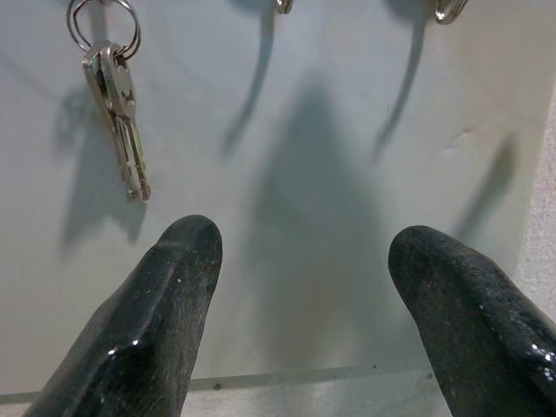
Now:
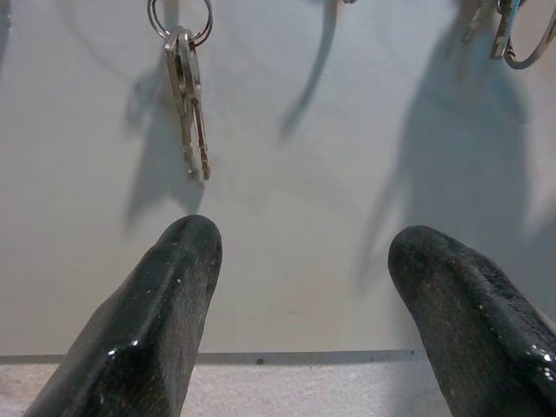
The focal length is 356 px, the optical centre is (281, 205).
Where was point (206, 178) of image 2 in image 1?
[145, 198]
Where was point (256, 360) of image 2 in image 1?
[213, 386]
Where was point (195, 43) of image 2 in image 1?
[125, 57]
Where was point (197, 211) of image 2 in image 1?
[140, 233]
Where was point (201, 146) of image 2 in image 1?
[137, 165]
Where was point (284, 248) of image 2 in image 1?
[235, 268]
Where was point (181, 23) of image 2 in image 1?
[109, 37]
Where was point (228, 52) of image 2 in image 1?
[161, 66]
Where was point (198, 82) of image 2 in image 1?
[131, 98]
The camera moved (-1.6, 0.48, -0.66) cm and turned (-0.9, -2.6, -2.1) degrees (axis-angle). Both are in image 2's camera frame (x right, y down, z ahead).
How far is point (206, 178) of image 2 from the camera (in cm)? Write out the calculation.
Match in image 1: (145, 198)
Lens distortion: small
With the camera's turn undone = (145, 198) rotated by (0.9, 2.6, 2.1) degrees = (164, 188)
Shift in x = 164 − 206 = -42 px
Pixels from centre = 164 − 281 = -117 px
Depth = (focal length × move right − pixels from centre × move ahead) ÷ shift = (356 × (-1.6) − (-117) × (-0.66)) ÷ (-42) = (-569.6 − 77.22) ÷ (-42) = -646.82 ÷ (-42) = 15.4 cm
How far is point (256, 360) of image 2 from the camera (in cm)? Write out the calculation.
Match in image 1: (213, 386)
Lens distortion: small
With the camera's turn undone = (213, 386) rotated by (0.9, 2.6, 2.1) degrees = (224, 375)
Shift in x = 224 − 256 = -32 px
Pixels from centre = 224 − 281 = -57 px
Depth = (focal length × move right − pixels from centre × move ahead) ÷ shift = (356 × (-1.6) − (-57) × (-0.66)) ÷ (-32) = (-569.6 − 37.62) ÷ (-32) = -607.22 ÷ (-32) = 19.0 cm
